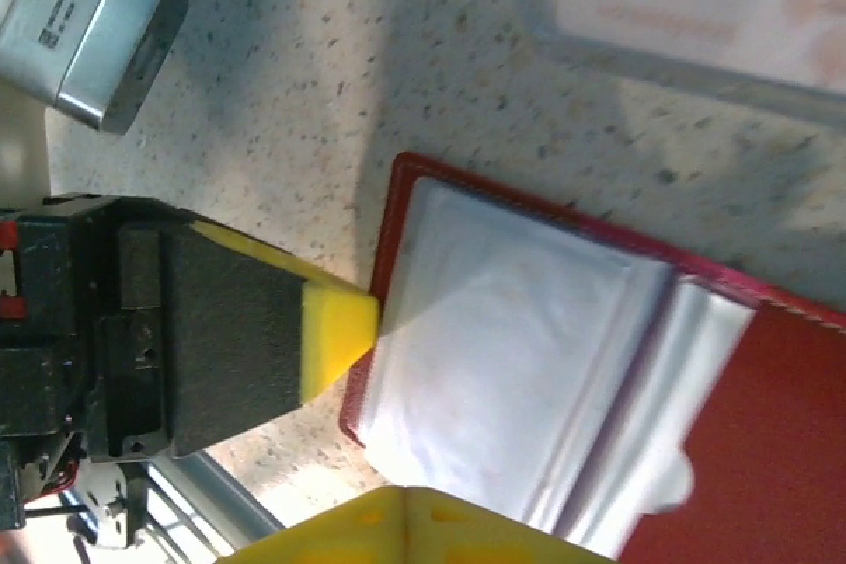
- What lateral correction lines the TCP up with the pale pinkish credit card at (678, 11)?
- Right: 57 millimeters.
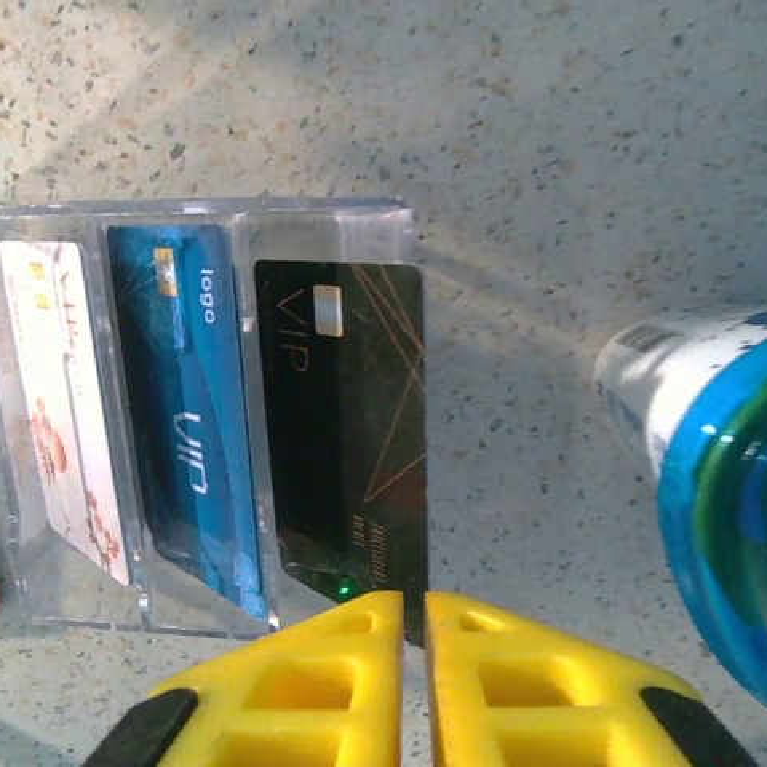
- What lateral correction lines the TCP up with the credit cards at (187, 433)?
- Left: 54 millimeters.
